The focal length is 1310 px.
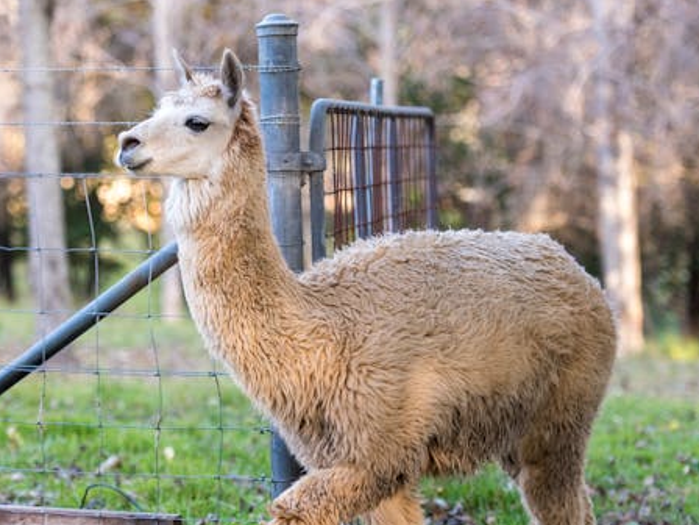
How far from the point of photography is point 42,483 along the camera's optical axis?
682 centimetres

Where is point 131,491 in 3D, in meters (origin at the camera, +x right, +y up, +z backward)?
(-1.09, -1.15, -6.58)

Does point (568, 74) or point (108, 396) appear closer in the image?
point (108, 396)

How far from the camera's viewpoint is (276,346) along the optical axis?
15.2ft

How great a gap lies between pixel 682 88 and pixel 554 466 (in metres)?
14.2

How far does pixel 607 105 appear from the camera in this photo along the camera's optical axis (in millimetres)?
18649

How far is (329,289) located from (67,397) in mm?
5229

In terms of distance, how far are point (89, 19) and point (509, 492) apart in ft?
55.7

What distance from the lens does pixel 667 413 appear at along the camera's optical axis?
10.00 metres

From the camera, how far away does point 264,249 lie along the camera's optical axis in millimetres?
4678

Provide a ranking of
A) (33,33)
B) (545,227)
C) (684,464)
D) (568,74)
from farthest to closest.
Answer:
(545,227) → (568,74) → (33,33) → (684,464)

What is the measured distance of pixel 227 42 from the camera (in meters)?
20.8

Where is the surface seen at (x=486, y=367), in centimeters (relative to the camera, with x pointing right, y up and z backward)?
(50, -39, -486)

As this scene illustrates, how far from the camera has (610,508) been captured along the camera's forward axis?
7013 millimetres

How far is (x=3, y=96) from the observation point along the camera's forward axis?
22.0 meters

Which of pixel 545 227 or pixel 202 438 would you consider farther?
pixel 545 227

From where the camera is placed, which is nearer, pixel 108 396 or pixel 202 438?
pixel 202 438

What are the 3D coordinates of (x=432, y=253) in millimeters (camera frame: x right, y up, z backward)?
(317, 33, -5022)

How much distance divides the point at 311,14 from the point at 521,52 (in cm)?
326

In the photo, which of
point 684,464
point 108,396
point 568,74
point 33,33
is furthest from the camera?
point 568,74

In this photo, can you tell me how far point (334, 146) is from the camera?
5462mm

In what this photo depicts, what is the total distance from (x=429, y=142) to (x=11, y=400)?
141 inches

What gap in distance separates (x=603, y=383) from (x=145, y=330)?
11884 millimetres
